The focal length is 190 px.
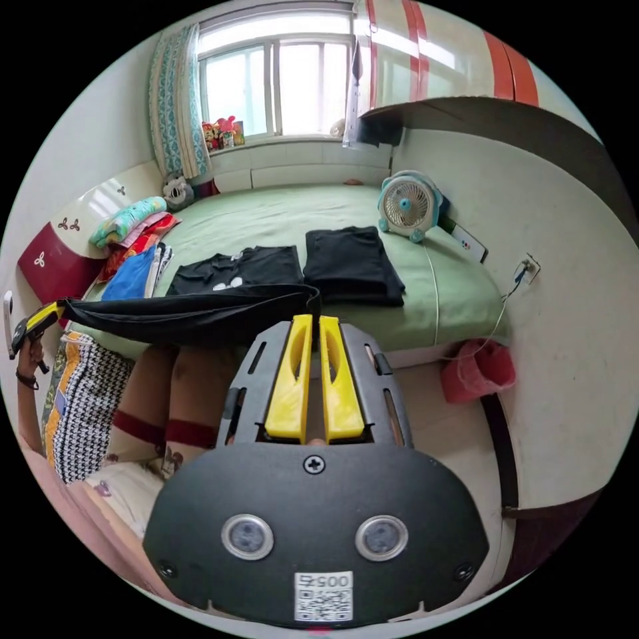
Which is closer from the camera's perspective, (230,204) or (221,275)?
(221,275)

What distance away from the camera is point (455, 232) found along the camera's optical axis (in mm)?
843

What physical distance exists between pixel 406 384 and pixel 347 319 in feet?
1.930

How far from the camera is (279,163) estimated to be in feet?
4.099

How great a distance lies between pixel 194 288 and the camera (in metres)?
0.544

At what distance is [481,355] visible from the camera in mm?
678

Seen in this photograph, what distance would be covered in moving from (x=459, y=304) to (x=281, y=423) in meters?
0.635

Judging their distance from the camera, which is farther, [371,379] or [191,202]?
[191,202]

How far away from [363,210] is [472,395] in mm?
1070

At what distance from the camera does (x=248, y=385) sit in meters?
0.073

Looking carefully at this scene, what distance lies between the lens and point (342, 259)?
527 millimetres

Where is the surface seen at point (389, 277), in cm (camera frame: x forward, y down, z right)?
(51.0, -13.1, 19.7)

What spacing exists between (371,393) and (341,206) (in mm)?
1140

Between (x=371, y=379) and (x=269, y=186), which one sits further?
(x=269, y=186)

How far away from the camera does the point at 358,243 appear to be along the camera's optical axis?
22.75 inches

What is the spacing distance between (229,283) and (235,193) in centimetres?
133.4

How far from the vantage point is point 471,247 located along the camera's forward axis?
751 millimetres

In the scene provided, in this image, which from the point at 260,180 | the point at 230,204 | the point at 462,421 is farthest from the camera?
the point at 260,180

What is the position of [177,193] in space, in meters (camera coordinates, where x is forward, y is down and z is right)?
(1.039, -1.079, -1.202)

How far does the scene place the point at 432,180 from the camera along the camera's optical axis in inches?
35.89

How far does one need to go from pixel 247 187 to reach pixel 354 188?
96.0 centimetres

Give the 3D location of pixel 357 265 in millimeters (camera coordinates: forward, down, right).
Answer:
(518, -166, 104)

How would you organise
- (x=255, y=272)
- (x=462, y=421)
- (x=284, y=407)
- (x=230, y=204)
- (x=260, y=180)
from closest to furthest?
(x=284, y=407)
(x=255, y=272)
(x=462, y=421)
(x=230, y=204)
(x=260, y=180)
